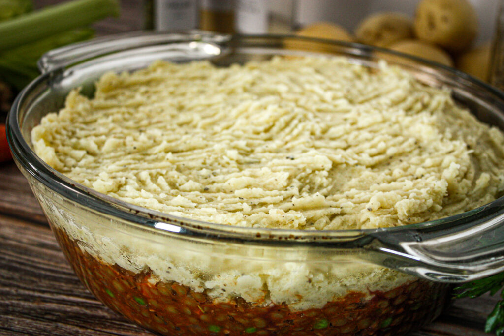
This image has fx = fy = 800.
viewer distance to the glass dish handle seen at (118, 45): 53 centimetres.
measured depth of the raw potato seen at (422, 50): 63 centimetres.
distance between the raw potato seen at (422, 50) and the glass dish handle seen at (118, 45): 24 centimetres.
